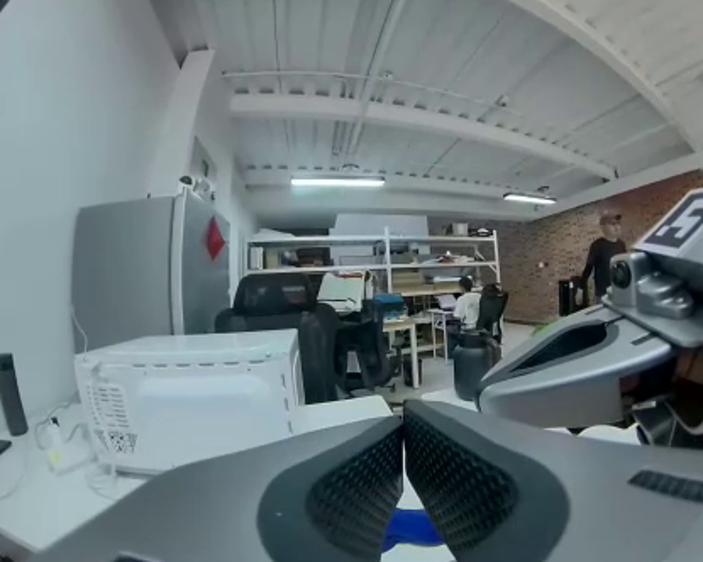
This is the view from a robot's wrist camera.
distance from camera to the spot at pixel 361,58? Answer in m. 1.63 m
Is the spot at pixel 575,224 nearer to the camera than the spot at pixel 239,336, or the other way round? the spot at pixel 239,336
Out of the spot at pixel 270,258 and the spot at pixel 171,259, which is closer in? the spot at pixel 171,259
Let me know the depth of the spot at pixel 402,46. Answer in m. 1.48 m
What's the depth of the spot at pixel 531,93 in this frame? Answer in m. 1.72 m
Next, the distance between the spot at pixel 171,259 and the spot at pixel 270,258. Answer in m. 2.63 m
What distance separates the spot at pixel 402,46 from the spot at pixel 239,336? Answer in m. 2.17 m
